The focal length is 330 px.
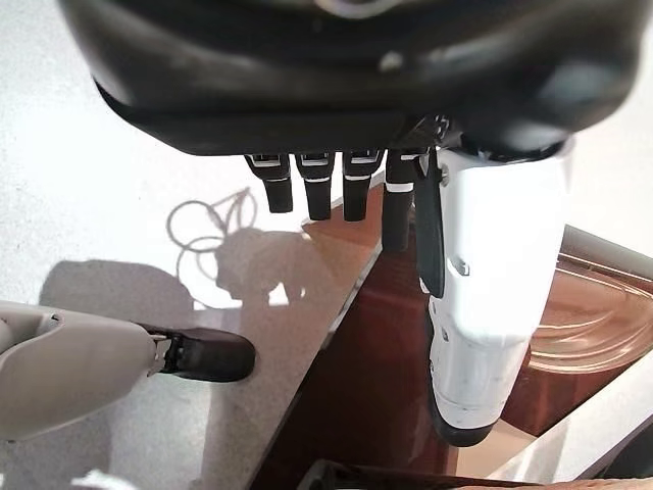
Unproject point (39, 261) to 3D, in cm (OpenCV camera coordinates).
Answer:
(-39.8, 3.1, 43.9)

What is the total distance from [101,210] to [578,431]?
822 millimetres

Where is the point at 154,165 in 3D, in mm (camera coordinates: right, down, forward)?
(-274, -109, 495)

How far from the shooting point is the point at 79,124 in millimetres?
477

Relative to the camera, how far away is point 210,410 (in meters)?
0.454

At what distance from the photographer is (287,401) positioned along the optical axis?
0.477 m

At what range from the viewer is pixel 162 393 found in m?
0.444

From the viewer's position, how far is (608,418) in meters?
0.563

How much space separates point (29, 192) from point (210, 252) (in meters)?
0.252

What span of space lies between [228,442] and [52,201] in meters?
0.411

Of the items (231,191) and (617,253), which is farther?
(231,191)

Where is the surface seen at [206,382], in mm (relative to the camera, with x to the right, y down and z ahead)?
(-180, 199, 457)

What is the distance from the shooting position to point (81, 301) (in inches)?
17.36

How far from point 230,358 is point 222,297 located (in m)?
0.089

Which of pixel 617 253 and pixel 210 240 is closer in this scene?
pixel 617 253

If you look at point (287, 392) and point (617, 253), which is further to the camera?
point (287, 392)

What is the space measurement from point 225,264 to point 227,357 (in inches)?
5.23

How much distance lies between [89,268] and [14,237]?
103 millimetres

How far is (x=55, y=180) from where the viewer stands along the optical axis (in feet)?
1.501

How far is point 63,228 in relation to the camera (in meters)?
0.451

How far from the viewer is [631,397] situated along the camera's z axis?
0.581 m
